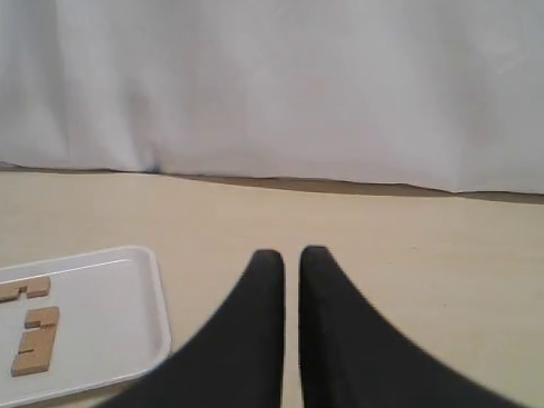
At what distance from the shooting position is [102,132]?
74.0 cm

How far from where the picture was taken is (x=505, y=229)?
60.3cm

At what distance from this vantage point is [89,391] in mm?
415

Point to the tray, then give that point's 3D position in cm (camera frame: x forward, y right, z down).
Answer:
(110,305), at (50.5, -14.5, 9.1)

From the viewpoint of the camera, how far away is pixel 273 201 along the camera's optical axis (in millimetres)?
680

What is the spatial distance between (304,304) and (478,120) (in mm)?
580

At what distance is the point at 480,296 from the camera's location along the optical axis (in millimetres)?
500

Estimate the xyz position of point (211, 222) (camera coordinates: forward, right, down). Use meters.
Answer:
(0.640, -0.070, 0.022)

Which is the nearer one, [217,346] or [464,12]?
[217,346]

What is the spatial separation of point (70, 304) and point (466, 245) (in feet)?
1.29

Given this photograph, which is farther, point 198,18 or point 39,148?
point 39,148

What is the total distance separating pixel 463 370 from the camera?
0.42 meters

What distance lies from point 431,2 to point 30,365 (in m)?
0.51

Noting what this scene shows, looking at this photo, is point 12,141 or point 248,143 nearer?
point 248,143

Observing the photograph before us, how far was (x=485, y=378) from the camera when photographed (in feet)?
1.36

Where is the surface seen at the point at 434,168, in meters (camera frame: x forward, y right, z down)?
(0.662, 0.196, -0.043)

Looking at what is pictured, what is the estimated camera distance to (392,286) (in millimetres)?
517
